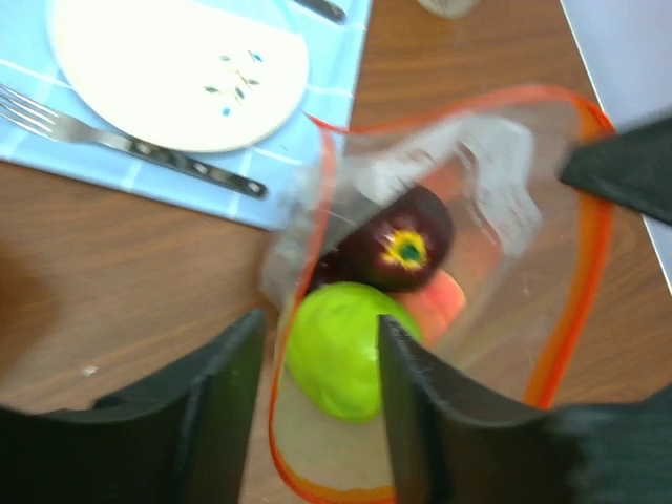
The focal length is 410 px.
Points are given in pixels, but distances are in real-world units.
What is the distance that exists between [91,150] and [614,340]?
0.571m

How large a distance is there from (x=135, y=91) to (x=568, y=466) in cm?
38.9

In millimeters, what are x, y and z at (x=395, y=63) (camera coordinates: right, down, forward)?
(57, -209, 443)

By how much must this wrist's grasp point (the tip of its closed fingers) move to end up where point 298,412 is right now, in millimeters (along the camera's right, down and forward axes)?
(-29, 107, 193)

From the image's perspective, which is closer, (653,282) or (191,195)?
(191,195)

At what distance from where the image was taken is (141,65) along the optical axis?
1.123 ft

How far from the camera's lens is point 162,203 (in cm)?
33.7

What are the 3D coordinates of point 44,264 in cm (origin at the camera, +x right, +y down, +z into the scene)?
(-22.2, 0.6, 30.1)

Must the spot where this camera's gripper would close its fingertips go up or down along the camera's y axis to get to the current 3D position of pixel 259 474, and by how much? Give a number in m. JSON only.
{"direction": "down", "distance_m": 0.150}

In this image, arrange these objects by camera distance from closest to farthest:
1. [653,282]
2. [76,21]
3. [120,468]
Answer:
[120,468], [76,21], [653,282]

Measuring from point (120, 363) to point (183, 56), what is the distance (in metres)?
0.263

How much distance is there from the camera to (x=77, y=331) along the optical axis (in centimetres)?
30.1

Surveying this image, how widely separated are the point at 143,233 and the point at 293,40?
0.231 meters

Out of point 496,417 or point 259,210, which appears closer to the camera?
point 496,417

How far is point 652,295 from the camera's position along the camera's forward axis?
0.511 metres

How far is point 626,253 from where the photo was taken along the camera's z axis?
509mm

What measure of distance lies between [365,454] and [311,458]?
0.161 ft

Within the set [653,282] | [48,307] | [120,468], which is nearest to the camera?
[120,468]

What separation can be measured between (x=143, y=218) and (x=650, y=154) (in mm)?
329

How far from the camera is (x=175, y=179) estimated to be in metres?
0.338

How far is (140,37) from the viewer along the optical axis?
1.137 feet

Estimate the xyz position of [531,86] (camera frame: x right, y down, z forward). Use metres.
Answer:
(0.237, -0.212, 0.508)

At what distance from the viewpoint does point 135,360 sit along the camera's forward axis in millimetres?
310

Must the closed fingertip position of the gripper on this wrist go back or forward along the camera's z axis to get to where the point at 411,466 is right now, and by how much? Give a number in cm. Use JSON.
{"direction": "back", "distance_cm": 6.7}

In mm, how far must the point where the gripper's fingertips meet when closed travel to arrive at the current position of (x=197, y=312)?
214

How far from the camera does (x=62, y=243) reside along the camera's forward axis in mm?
308

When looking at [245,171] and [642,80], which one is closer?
[245,171]
